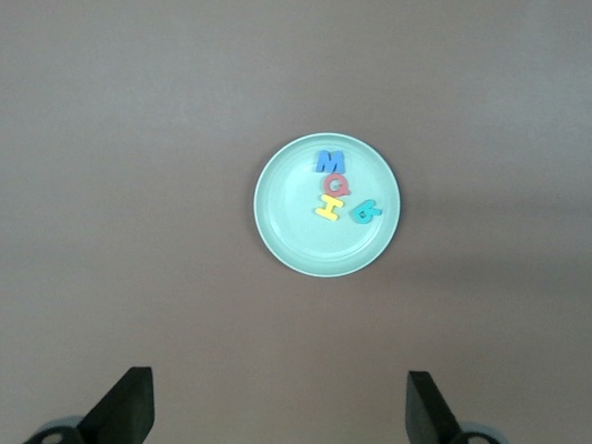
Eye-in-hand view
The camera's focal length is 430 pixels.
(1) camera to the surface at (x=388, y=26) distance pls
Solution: ~56.8 cm.
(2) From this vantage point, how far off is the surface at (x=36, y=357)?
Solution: ~68.7 cm.
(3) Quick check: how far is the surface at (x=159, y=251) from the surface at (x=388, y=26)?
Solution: ~45.0 cm.
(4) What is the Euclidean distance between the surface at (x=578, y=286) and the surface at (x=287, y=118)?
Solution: ~49.0 cm.
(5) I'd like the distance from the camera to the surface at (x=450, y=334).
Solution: ~64.1 cm.
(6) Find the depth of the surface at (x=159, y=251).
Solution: ~64.3 cm.
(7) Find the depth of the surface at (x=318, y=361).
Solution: ~66.0 cm.
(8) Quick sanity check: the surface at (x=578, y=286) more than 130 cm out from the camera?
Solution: No.
